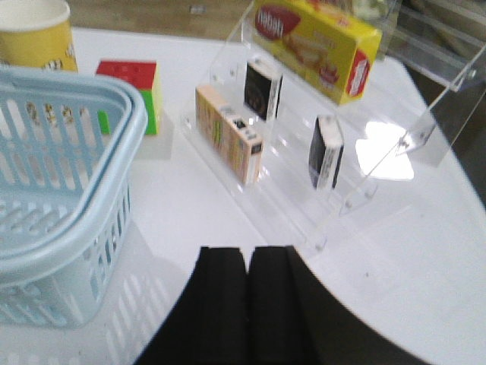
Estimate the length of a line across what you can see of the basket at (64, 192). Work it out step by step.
Physical span: about 25.0 cm
Opposite edges: (73, 74), (73, 327)
Span in the image = 327 - 74 = 253 px
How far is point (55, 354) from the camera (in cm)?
36.8
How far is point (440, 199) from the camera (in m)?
0.560
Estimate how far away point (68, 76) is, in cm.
37.9
